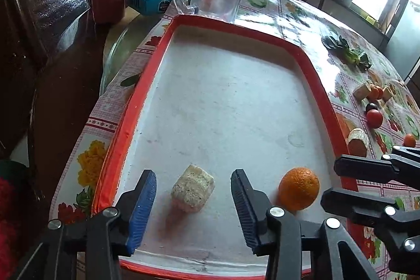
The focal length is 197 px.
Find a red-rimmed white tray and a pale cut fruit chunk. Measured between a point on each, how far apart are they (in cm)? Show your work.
Red-rimmed white tray: at (234, 100), depth ≈ 20.6 cm
Pale cut fruit chunk: at (193, 192), depth ≈ 11.7 cm
Offset across the image ≈ 8.1 cm
Depth offset = 20.6 - 11.7 = 8.9 cm
Total distance = √(offset across the image² + depth offset²) = √(8.1² + 8.9²) = 12.0 cm
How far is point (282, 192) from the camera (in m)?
0.13
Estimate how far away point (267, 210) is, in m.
0.08
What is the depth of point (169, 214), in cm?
12.7
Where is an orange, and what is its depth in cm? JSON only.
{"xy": [299, 192], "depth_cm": 12.3}
